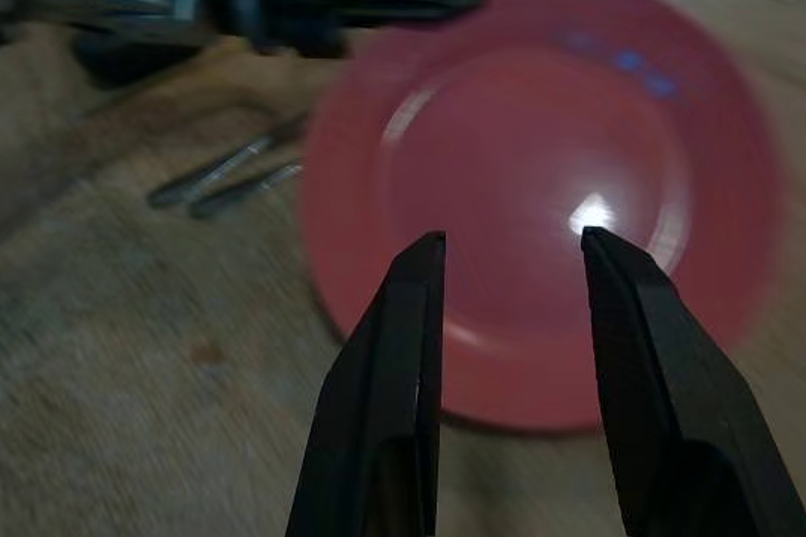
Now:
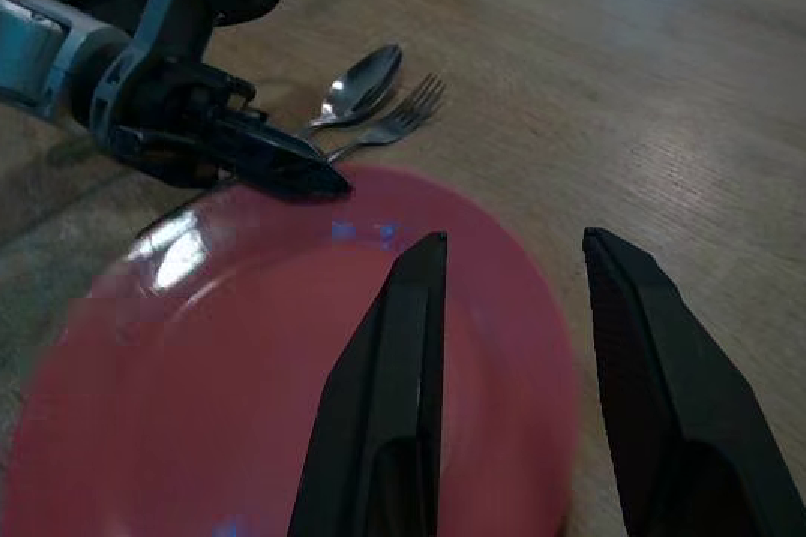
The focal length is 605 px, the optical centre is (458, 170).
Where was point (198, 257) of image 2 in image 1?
moved
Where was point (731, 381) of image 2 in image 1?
on the gripper
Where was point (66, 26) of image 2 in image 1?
moved
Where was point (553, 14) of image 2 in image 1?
hidden
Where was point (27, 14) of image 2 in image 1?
moved
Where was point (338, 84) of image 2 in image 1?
moved
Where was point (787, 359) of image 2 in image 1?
hidden
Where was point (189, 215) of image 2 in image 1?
moved
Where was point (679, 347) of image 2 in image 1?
on the gripper
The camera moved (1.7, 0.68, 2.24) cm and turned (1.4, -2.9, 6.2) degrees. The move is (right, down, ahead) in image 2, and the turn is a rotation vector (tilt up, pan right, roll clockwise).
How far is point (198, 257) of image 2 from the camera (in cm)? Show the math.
Match in image 1: it moved, so can't triangulate
Estimated depth ≈ 29.1 cm
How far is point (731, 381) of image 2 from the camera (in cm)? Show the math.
Match in image 1: it moves with the camera, so can't triangulate
Estimated depth ≈ 7.1 cm
